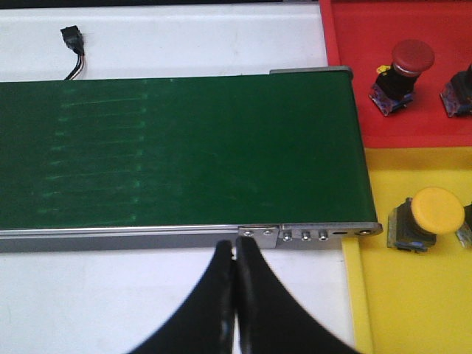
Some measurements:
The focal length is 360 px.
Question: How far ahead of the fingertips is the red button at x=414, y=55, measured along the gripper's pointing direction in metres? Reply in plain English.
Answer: Still 0.260 metres.

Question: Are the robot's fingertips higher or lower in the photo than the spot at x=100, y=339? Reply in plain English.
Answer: The robot's fingertips are higher in the photo.

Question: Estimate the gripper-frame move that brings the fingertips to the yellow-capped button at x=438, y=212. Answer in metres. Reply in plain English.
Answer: Shift 0.151 metres to the right, 0.057 metres down and 0.151 metres forward.

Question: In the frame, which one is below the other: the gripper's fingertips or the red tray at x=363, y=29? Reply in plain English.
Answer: The gripper's fingertips appear below the red tray at x=363, y=29 in the frame.

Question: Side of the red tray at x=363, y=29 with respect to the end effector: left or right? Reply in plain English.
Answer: Right for the red tray at x=363, y=29.

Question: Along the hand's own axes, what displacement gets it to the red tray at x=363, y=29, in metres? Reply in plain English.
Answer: Measured from the fingertips in gripper coordinates, the red tray at x=363, y=29 lies 0.157 metres to the right, 0.073 metres up and 0.395 metres forward.

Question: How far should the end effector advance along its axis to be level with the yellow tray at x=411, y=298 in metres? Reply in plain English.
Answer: 0.165 metres more.

